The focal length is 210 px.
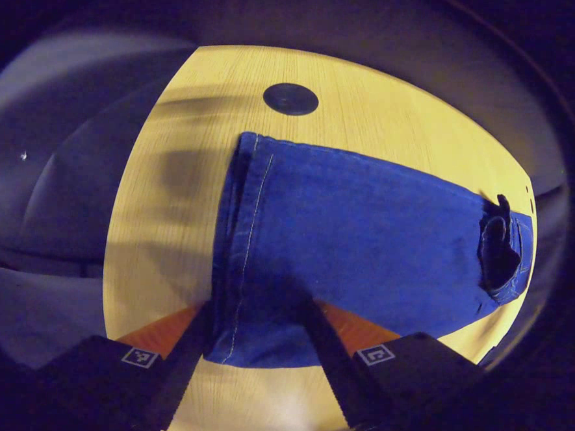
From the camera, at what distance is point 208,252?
0.134 meters

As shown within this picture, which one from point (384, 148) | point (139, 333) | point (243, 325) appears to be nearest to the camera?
point (139, 333)

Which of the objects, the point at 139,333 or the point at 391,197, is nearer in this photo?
the point at 139,333

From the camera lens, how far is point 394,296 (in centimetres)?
14.3

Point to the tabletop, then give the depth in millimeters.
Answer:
(358, 107), 181 millimeters

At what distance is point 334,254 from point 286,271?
0.119 ft

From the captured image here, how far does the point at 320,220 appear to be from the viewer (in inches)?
5.80

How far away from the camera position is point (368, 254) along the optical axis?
14.7 cm

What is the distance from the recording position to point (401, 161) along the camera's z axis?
17.7 cm

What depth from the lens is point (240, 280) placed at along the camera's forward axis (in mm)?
129

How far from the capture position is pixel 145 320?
4.49 inches

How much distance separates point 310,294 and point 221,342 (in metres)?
0.074

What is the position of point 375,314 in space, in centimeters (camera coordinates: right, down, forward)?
(7.3, 8.7, 13.7)

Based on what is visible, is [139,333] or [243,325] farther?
[243,325]

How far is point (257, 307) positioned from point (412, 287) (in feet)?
0.434

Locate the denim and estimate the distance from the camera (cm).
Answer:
[358, 237], 14.8 cm

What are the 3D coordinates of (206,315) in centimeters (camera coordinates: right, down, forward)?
(-5.0, 7.5, 11.5)

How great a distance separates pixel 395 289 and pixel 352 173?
111 mm

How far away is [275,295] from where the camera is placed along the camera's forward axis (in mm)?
131
